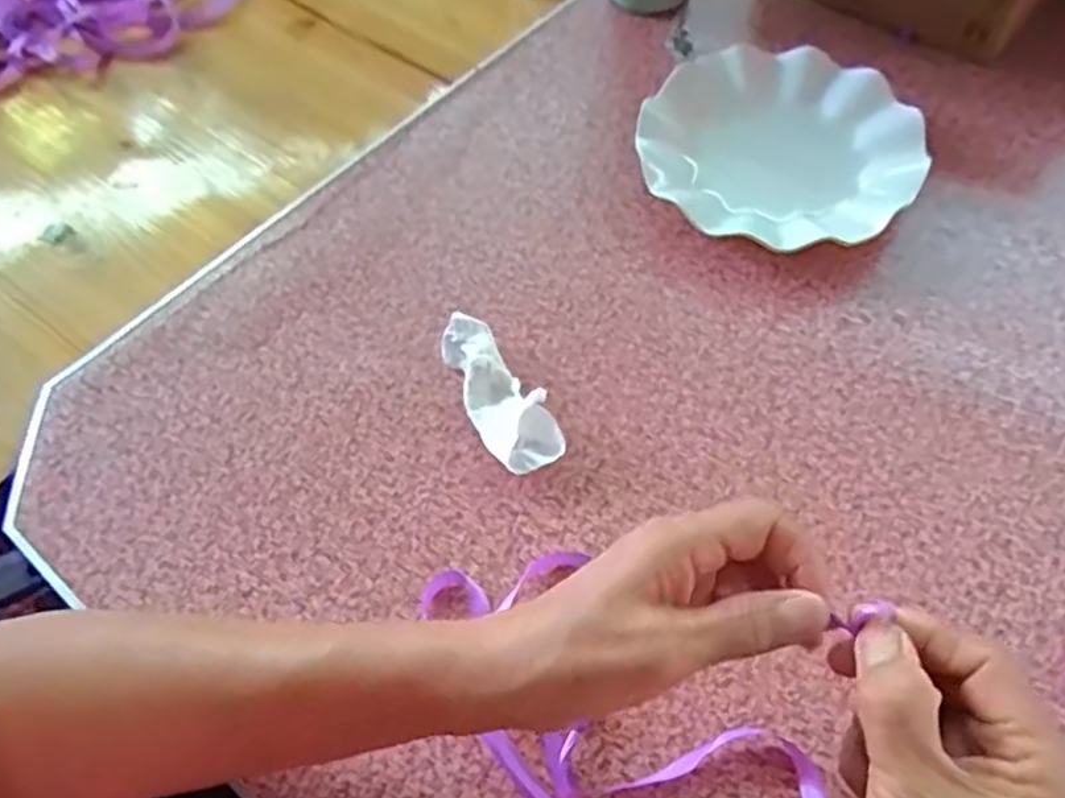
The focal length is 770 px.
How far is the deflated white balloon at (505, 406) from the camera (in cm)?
44.4
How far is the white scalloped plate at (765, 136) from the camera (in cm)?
52.1
